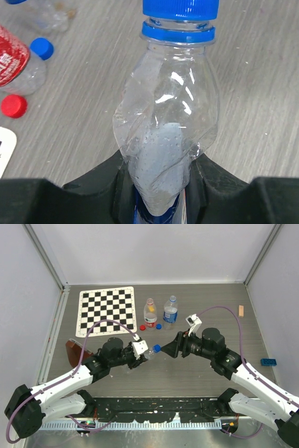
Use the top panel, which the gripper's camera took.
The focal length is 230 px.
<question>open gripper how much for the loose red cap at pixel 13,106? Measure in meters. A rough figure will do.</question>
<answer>0.03 meters</answer>
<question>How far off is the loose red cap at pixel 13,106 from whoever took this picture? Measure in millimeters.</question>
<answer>294 millimeters</answer>
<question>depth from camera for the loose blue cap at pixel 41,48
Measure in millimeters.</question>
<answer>310 millimeters</answer>
